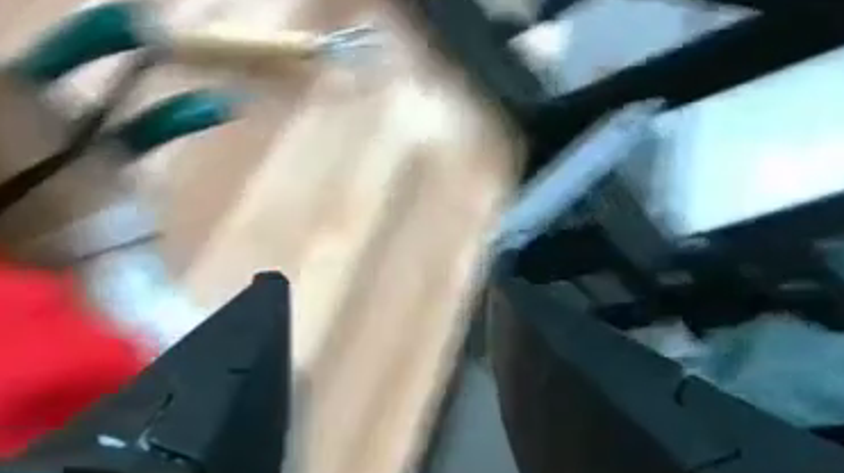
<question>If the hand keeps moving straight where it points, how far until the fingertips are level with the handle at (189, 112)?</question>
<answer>11.0 cm or so.</answer>
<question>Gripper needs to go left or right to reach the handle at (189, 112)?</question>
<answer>Left.</answer>
